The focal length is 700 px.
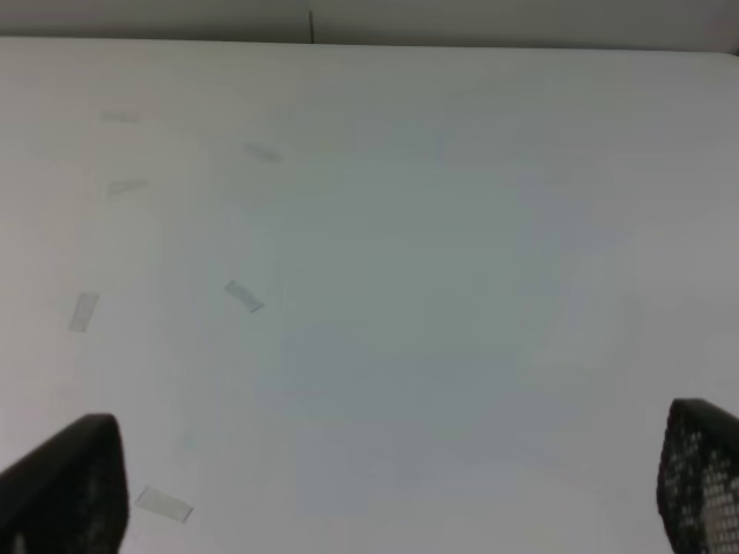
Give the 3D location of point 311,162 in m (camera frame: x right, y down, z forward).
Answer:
(-0.049, -0.094, 0.569)

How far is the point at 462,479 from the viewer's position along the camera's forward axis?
0.396m

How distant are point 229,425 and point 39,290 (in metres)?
0.172

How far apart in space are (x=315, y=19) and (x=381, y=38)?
66 millimetres

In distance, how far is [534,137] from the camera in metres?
0.591

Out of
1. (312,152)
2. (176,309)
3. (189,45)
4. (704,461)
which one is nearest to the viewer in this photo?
(704,461)

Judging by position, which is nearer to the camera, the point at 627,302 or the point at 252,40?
the point at 627,302

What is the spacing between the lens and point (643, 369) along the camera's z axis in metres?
0.444

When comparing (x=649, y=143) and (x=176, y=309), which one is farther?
(x=649, y=143)

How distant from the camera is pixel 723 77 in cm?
64.7

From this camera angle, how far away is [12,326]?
460mm

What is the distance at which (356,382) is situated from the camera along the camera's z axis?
0.436m

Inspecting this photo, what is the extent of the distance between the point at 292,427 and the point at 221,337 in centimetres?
8.2

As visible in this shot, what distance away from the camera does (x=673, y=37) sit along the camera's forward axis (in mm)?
678

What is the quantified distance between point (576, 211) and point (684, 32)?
27.0cm

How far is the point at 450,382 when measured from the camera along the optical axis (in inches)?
17.21

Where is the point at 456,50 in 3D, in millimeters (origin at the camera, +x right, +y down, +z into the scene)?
(81, -217, 675)

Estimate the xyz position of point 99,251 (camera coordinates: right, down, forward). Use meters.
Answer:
(-0.193, -0.019, 0.503)

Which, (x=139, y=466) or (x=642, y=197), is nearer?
(x=139, y=466)

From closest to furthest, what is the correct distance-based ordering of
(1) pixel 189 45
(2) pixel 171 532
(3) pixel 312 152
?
(2) pixel 171 532
(3) pixel 312 152
(1) pixel 189 45

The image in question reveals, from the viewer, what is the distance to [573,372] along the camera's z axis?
0.442m

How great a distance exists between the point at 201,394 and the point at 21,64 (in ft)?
1.341

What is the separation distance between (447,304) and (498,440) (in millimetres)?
103
